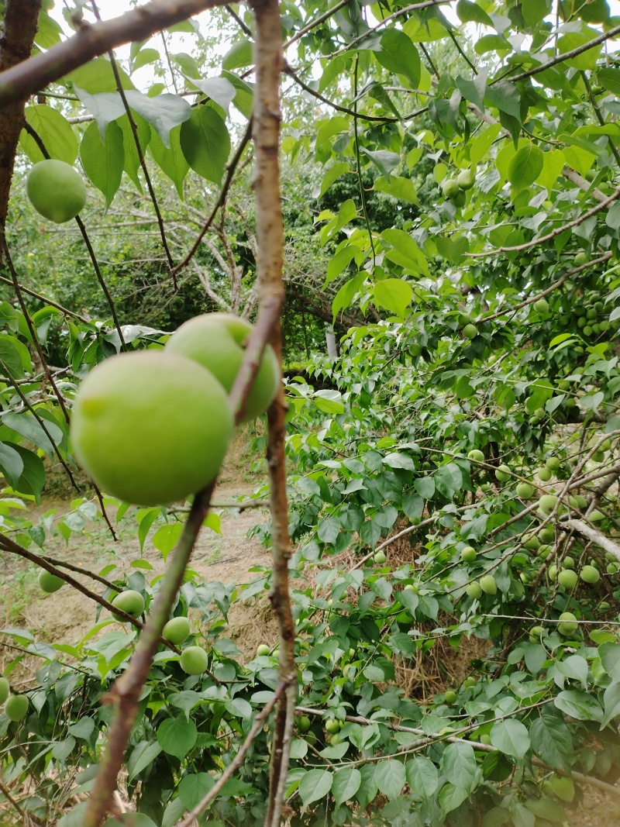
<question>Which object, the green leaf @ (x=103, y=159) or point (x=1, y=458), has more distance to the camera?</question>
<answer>Point (x=1, y=458).</answer>
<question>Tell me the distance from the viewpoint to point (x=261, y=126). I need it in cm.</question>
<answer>19.6 centimeters.</answer>
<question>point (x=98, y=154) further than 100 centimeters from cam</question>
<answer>No.</answer>
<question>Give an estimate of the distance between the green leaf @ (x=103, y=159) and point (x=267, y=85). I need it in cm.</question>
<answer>23.3 centimeters.</answer>
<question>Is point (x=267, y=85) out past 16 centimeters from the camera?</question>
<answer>Yes.</answer>
